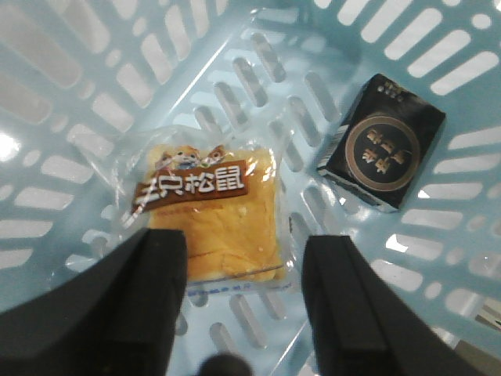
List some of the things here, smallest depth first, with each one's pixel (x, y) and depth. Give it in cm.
1. light blue plastic basket: [69, 68]; 15.7 cm
2. small black box: [376, 153]; 24.4 cm

